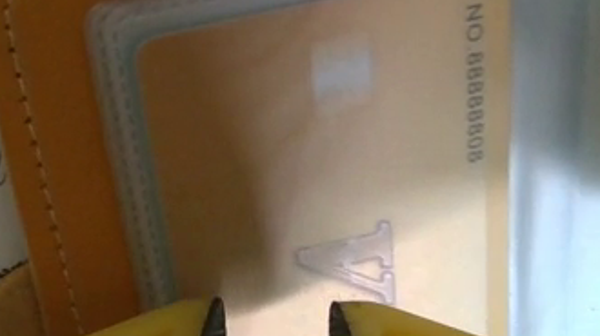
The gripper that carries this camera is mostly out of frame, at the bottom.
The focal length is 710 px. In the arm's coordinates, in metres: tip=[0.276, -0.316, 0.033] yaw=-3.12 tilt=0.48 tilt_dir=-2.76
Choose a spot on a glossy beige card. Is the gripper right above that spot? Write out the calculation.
Glossy beige card: at (330, 131)
Where the gripper would land: (254, 300)
Gap right in the picture ≈ 0.012 m
Gap up in the picture ≈ 0.024 m
Picture right, in the arm's axes = (cos(yaw), sin(yaw)) = (cos(-3.12), sin(-3.12)) = (-1.000, -0.022)
Picture up, in the arm's axes = (-sin(yaw), cos(yaw)) = (0.022, -1.000)
Move = gap right × picture right + gap up × picture up = 0.012 × (-1.000, -0.022) + 0.024 × (0.022, -1.000) = (-0.011, -0.024) m
Goal = tip + move = (0.276, -0.316) + (-0.011, -0.024) = (0.265, -0.340) m
Distance to move = √((-0.011)² + (-0.024)²) = 0.026 m
Lined up (within 0.02 m)? 0.026 ≥ 0.02, so no
